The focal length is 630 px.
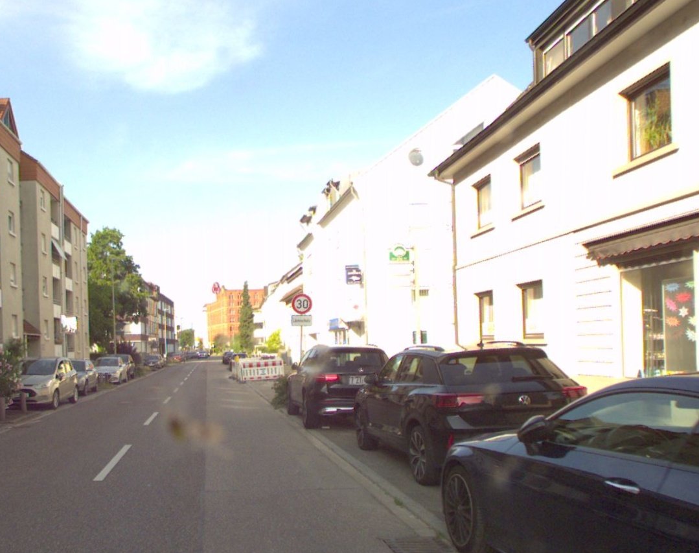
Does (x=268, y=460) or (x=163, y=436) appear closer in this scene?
(x=268, y=460)

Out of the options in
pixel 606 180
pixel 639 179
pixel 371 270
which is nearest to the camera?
pixel 639 179

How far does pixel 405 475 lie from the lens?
7418 mm

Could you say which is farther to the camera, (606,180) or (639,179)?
(606,180)

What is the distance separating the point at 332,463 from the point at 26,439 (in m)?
6.25

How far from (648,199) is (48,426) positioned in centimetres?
1243

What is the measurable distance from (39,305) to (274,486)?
111 feet

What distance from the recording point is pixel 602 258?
14.3m

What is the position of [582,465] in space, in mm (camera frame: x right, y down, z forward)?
(1127, 974, 3533)

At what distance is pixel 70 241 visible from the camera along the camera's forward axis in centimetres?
4552

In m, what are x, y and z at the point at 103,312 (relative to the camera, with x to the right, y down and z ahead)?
(-26.85, 3.65, 64.17)

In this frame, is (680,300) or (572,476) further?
(680,300)

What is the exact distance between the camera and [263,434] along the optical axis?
11.3m

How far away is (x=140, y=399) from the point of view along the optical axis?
1924 centimetres

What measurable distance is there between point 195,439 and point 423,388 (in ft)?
15.9

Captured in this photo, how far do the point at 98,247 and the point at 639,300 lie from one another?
69.2 meters

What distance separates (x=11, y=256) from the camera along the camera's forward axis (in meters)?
30.7

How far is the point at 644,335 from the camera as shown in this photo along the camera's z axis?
14.1 meters

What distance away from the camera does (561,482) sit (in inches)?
145

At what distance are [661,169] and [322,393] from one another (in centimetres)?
690

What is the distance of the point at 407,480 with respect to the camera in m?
7.34

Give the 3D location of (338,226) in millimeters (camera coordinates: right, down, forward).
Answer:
(-1093, -2732, 37184)

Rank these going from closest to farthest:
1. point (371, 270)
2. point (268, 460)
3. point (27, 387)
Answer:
point (268, 460) → point (27, 387) → point (371, 270)
